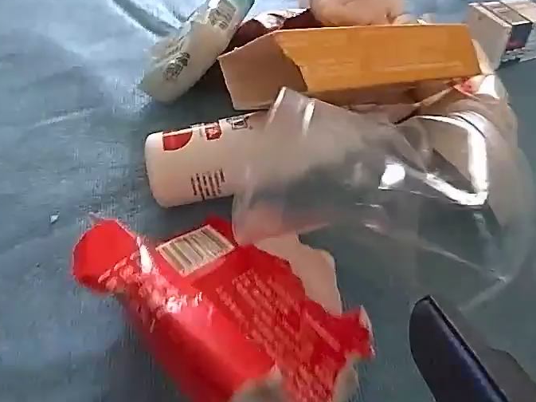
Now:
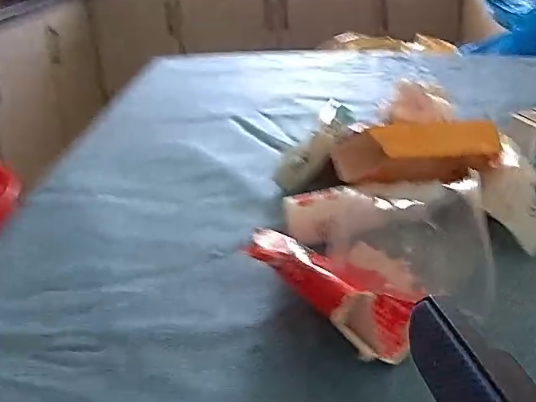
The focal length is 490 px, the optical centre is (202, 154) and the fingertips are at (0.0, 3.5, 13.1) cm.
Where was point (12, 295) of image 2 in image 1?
out of view
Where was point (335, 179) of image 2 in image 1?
[225, 98]
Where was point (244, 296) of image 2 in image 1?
[85, 299]
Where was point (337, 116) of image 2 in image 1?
out of view
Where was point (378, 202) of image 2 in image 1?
[288, 146]
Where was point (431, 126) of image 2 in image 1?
[377, 30]
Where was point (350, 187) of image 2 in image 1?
[246, 119]
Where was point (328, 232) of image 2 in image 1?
[211, 190]
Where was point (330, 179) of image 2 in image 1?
[218, 94]
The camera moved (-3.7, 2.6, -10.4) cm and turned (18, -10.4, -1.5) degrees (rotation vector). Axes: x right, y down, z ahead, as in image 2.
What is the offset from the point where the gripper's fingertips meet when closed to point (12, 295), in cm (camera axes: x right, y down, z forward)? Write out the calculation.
Match in image 1: out of view, so can't triangulate
Depth ≈ 26.0 cm
Right of the camera ≈ -11.0 cm
Down from the camera ≈ 8.2 cm
Offset = (right, down, depth) - fingertips = (-11.0, 8.2, 26.0) - (0.0, 3.5, 13.1) = (-11.0, 4.7, 12.9) cm
Is that point where the fingertips would close? no
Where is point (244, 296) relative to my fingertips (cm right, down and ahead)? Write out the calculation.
Match in image 1: (85, 299)
Lens distortion: small
Corrected for the turn = (85, 299) rotated by (-18, 10.4, 1.5) degrees = (159, 480)
Shift in y = 480 - 296 = 184 px
Pixels from centre = 480 - 154 = 326 px
Depth = (focal length × move down - pixels from centre × move ahead) / shift = (490 × 2.6 - 326 × (-10.4)) / 184 = (1274 - (-3390.4)) / 184 = 4664.4 / 184 = 25.3 cm
Right of the camera ≈ 2.2 cm
Down from the camera ≈ 7.6 cm
Offset = (right, down, depth) - fingertips = (2.2, 7.6, 25.3) - (0.0, 3.5, 13.1) = (2.2, 4.1, 12.2) cm
Is that point where the fingertips would close? no
